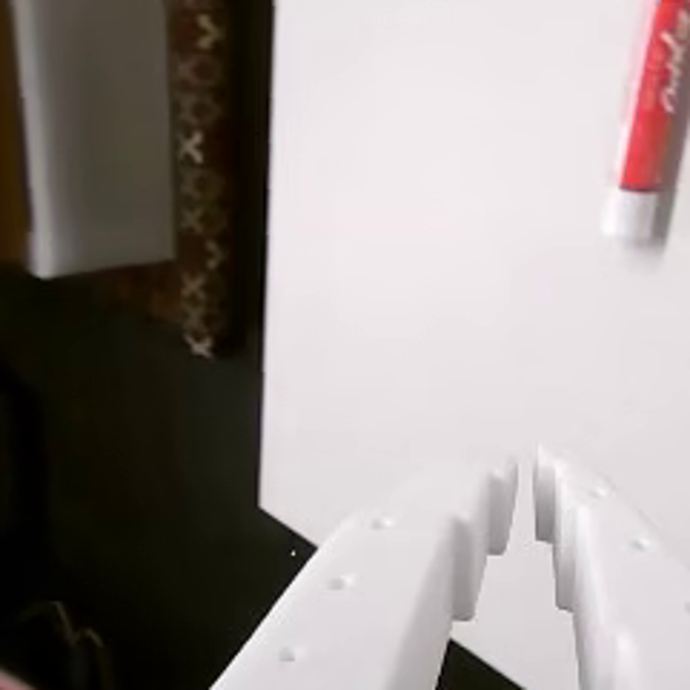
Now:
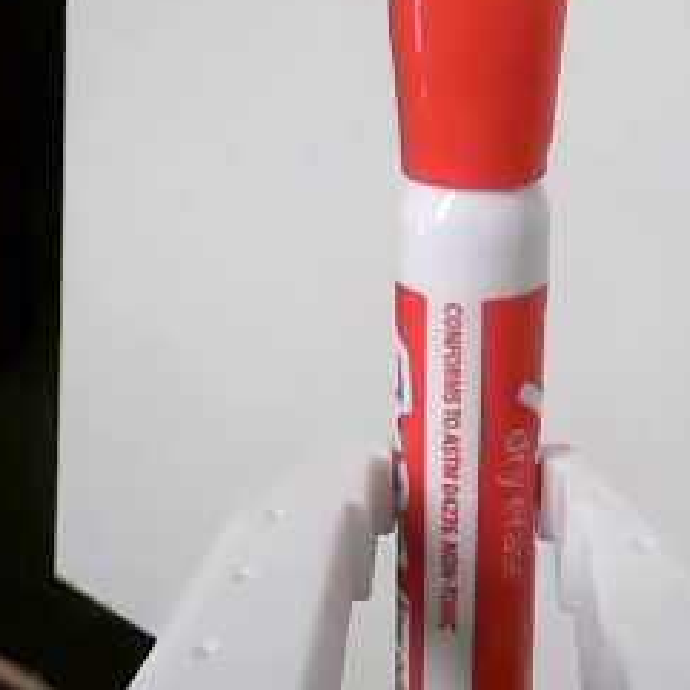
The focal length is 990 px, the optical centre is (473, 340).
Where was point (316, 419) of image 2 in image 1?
[464, 353]
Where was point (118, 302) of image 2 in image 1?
[310, 259]
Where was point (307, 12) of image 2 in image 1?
out of view
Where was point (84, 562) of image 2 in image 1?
[281, 490]
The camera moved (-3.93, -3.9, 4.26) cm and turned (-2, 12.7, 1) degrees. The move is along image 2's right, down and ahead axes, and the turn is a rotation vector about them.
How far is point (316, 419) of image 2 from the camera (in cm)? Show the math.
In image 1: (464, 353)
Lens distortion: small
Without the rotation = (464, 353) rotated by (2, -12.7, -1) degrees = (240, 320)
Disparity in y = 320 - 419 = -99 px
Pixels from centre = 320 - 340 = -20 px
Depth = (focal length × move down - pixels from centre × move ahead) / disparity = (990 × (-3.9) - (-20) × 4.26) / (-99) = (-3861 - (-85.2)) / (-99) = -3775.8 / (-99) = 38.1 cm
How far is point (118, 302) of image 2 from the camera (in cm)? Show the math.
In image 1: (310, 259)
Lens distortion: small
Without the rotation = (310, 259) rotated by (2, -12.7, -1) degrees = (69, 223)
Disparity in y = 223 - 302 = -79 px
Pixels from centre = 223 - 340 = -117 px
Depth = (focal length × move down - pixels from centre × move ahead) / disparity = (990 × (-3.9) - (-117) × 4.26) / (-79) = (-3861 - (-498.42)) / (-79) = -3362.58 / (-79) = 42.6 cm
